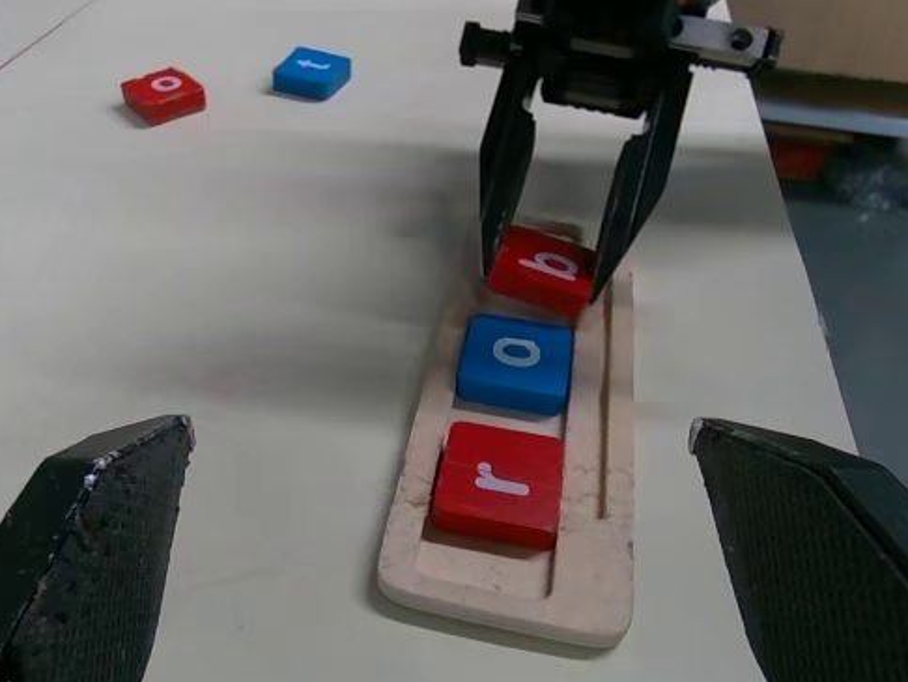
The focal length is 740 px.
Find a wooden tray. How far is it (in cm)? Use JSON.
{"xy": [568, 593], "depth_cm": 18.6}
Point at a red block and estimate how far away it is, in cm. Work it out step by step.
Position in the image: (497, 490)
Opposite edges: (439, 474), (560, 496)
Span in the image = √((560 - 439)² + (496 - 474)²) = 123 px
Physical span ≈ 3.3 cm
Depth = focal length × physical span / span in the image = 740 × 3.3 / 123 = 19.9 cm
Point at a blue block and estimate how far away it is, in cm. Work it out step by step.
Position in the image: (514, 367)
Opposite edges: (462, 356), (569, 372)
Span in the image = √((569 - 462)² + (372 - 356)²) = 108 px
Physical span ≈ 3.3 cm
Depth = focal length × physical span / span in the image = 740 × 3.3 / 108 = 22.6 cm
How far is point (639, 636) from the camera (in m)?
0.184
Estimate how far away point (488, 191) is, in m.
0.246
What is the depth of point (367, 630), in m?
0.187
